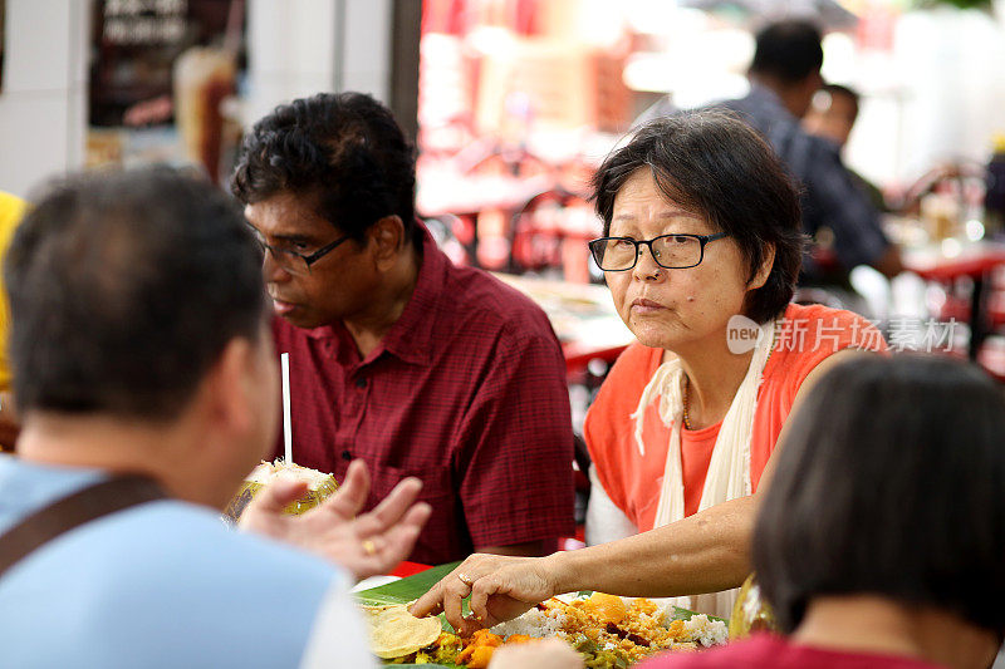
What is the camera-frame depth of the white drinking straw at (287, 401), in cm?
316.5
